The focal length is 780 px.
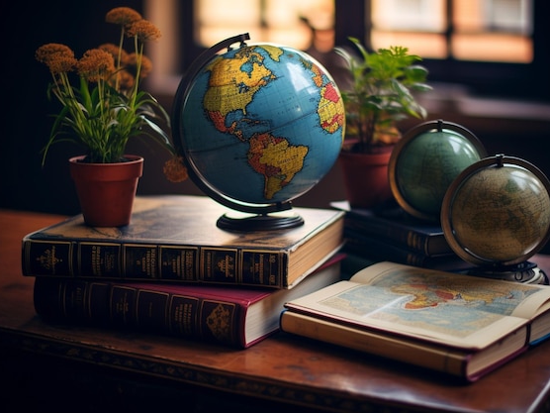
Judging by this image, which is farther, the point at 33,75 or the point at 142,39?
the point at 33,75

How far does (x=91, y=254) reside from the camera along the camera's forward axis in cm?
135

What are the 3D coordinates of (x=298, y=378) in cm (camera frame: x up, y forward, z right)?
(-24, 111, 3)

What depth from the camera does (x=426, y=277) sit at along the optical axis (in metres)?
1.36

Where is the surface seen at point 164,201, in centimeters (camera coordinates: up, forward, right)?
(1, 170, -24)

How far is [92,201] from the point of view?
1.44m

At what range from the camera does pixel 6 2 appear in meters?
3.74

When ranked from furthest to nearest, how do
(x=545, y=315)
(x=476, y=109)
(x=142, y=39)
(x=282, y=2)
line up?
(x=282, y=2)
(x=476, y=109)
(x=142, y=39)
(x=545, y=315)

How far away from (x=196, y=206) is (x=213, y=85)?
387mm

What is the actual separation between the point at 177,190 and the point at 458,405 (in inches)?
99.4

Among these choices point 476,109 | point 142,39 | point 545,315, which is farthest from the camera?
point 476,109

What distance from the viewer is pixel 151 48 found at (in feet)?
11.2

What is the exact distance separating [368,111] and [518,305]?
1.91 ft

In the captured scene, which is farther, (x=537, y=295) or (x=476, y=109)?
(x=476, y=109)

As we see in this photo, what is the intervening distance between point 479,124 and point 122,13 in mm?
1561

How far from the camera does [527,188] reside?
127 centimetres

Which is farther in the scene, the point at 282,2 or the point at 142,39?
the point at 282,2

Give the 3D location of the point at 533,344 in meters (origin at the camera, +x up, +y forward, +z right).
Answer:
(-0.21, 1.18, 0.39)

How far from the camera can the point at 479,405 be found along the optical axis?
3.29 ft

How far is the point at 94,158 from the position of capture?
145 cm

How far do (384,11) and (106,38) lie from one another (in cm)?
127

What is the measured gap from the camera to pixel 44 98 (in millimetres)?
3710

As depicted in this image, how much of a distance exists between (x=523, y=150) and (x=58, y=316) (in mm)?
1796
